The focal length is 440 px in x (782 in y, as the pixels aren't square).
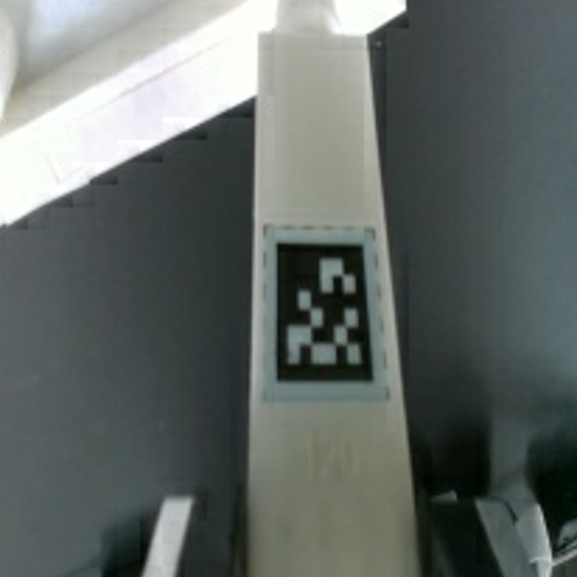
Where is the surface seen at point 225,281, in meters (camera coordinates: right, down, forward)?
(-0.046, -0.003, 0.324)

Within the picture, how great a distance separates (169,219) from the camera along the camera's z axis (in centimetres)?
29.7

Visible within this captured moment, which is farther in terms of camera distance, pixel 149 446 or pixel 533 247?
pixel 149 446

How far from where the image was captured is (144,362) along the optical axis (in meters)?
0.353

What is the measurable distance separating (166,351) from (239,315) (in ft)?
0.199

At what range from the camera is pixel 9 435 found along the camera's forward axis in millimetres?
374

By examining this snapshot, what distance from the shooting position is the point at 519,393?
16.48 inches

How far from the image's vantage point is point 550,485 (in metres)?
0.495

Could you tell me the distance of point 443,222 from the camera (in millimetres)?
319

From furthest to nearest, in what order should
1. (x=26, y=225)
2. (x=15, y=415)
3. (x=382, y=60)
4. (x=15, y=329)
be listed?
1. (x=15, y=415)
2. (x=15, y=329)
3. (x=26, y=225)
4. (x=382, y=60)

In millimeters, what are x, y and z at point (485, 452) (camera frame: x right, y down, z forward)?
(206, 96, 457)

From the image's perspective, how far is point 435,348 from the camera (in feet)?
1.242

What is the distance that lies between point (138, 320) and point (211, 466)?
4.94 inches

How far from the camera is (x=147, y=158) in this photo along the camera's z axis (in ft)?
0.905

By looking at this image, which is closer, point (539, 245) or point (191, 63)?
point (191, 63)

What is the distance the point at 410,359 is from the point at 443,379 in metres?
0.040

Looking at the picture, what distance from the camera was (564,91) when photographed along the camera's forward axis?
0.281 metres

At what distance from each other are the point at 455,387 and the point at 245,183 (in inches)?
9.20

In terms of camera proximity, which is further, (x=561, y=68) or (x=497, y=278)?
(x=497, y=278)

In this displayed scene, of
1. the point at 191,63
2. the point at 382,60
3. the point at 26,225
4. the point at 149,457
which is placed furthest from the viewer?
the point at 149,457

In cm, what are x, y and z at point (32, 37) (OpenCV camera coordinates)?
(-13.2, -7.3, 23.2)

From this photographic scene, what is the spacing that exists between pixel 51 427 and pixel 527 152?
1.264 feet

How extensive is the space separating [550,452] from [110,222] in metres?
0.453
